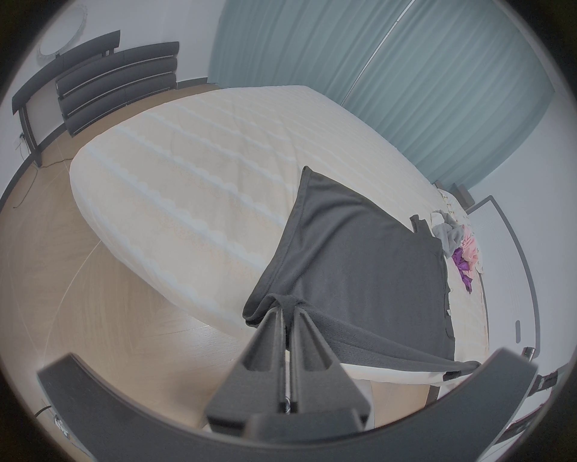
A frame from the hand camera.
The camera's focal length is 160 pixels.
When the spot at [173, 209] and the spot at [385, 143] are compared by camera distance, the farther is the spot at [385, 143].
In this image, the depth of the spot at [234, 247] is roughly 0.19 meters.
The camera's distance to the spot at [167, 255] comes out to 0.16 meters.
